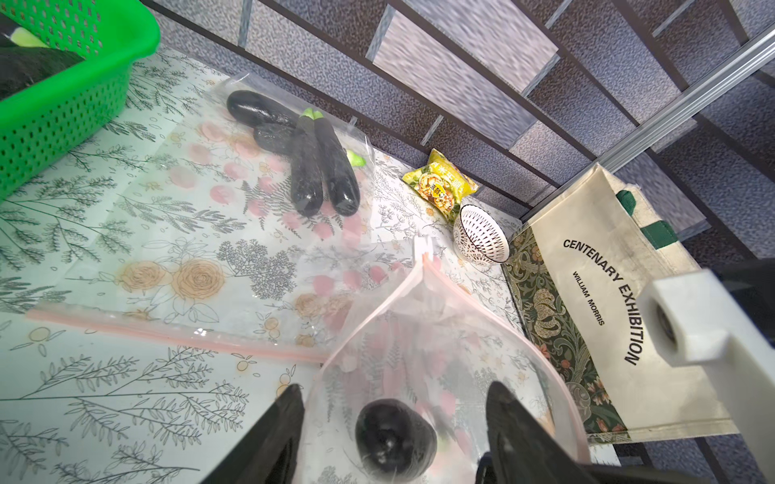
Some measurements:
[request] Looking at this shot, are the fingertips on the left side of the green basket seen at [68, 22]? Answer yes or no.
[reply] No
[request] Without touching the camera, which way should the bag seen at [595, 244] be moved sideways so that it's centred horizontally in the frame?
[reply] Left
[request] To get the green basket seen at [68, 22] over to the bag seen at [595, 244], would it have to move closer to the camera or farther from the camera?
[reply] Farther
